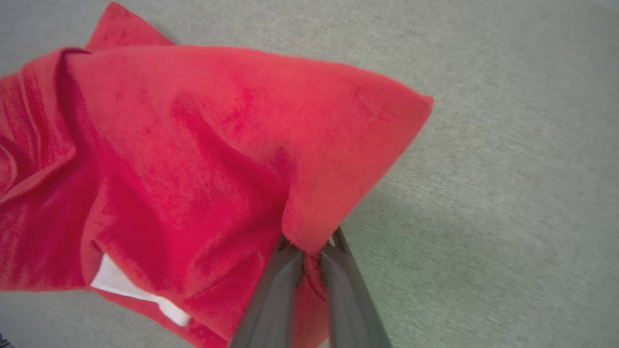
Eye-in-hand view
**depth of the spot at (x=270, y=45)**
17.0 centimetres

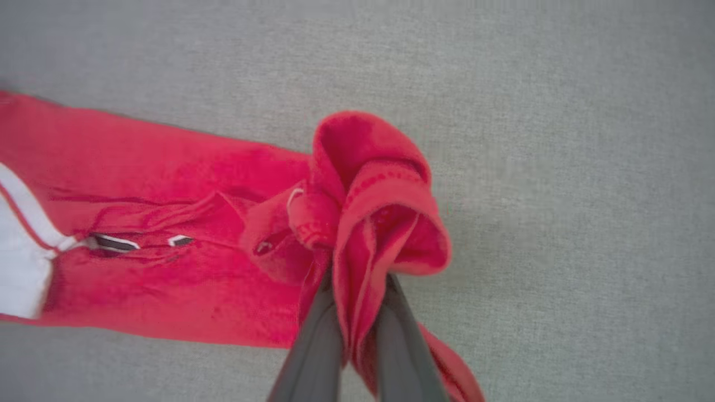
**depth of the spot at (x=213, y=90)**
19.4 centimetres

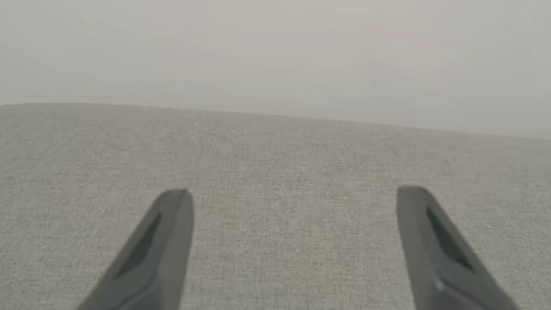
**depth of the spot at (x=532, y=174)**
37.8 centimetres

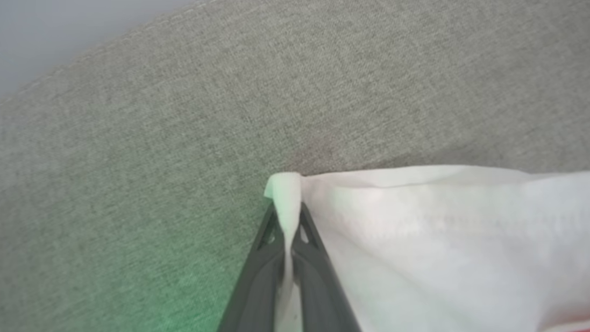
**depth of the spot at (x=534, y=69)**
11.8 centimetres

